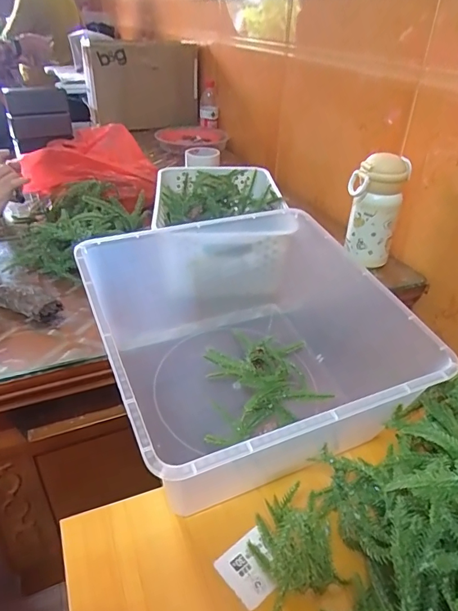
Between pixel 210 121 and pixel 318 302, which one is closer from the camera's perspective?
pixel 318 302

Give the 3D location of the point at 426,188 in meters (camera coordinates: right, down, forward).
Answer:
(0.333, -0.197, 0.746)

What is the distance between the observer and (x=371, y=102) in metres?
1.146

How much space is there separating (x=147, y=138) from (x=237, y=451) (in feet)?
5.220

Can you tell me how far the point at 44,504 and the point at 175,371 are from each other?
372mm

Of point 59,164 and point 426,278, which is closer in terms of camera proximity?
point 426,278

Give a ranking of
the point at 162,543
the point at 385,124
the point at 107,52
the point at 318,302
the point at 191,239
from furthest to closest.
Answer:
the point at 107,52, the point at 385,124, the point at 318,302, the point at 191,239, the point at 162,543

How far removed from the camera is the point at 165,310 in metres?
0.638

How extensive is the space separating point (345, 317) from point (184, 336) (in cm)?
21.8

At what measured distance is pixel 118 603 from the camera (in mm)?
374

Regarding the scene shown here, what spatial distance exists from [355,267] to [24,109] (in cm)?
88.9

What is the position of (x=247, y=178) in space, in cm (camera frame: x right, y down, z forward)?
(3.6, -24.3, 84.5)

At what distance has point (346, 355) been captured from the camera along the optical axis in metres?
0.574

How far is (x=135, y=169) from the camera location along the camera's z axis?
104.6 cm

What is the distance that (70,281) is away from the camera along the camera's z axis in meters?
0.709

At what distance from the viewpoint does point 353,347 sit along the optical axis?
22.38 inches

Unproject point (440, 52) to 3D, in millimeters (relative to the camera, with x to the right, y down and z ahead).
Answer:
(325, -387, 677)

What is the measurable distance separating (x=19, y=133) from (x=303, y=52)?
75.1 cm

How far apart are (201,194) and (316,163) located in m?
0.655

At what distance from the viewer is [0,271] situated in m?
0.733

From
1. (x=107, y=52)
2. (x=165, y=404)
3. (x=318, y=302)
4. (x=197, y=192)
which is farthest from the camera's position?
(x=107, y=52)

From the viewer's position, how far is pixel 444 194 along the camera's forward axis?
716 millimetres
